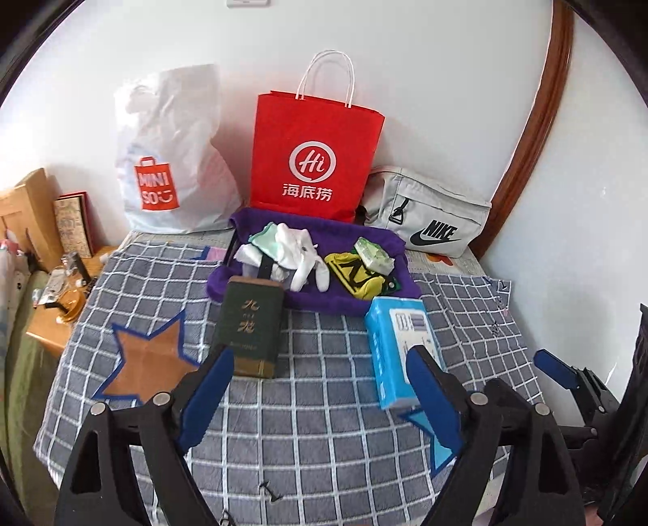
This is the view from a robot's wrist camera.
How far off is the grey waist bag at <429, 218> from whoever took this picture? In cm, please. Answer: 51.3 cm
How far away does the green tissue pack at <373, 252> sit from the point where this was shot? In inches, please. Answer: 17.3 in
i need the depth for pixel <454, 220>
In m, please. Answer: 0.525 m
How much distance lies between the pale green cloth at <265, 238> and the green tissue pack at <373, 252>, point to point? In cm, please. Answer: 19.1 cm
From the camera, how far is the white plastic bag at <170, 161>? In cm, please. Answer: 30.7 cm
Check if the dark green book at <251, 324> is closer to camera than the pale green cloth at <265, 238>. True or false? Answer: true
